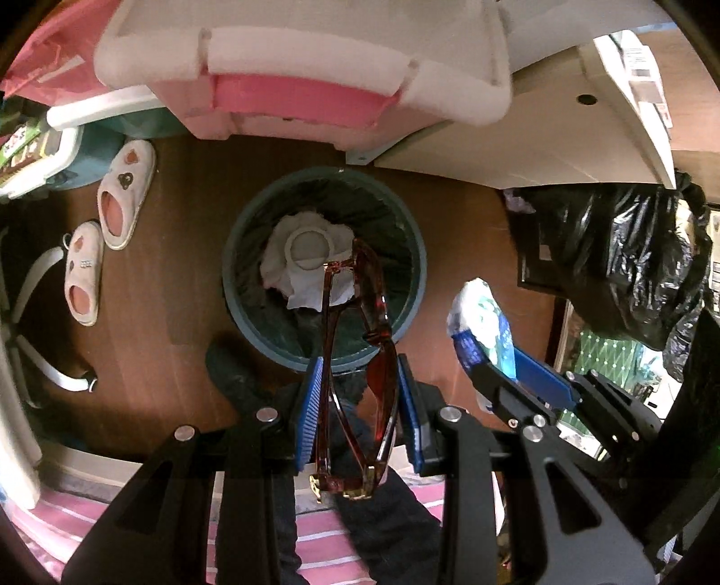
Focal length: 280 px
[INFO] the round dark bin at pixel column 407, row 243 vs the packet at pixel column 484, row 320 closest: the packet
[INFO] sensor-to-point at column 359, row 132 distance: 10 inches
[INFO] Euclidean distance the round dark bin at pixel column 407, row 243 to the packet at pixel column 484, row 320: 10 inches
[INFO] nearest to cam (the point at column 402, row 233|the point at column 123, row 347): the point at column 402, row 233
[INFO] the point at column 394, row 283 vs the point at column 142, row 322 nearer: the point at column 394, row 283
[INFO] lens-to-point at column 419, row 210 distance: 27 inches
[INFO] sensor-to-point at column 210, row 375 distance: 22 inches
